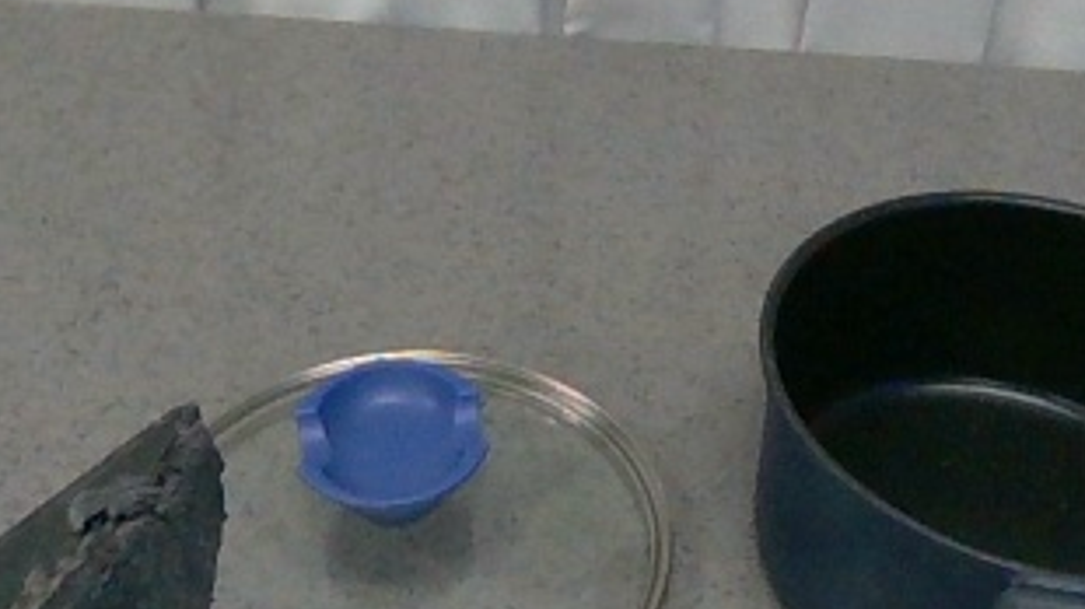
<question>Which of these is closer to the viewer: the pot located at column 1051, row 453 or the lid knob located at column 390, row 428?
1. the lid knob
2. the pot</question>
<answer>1</answer>
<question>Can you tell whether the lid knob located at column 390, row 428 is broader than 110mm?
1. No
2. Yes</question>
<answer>1</answer>
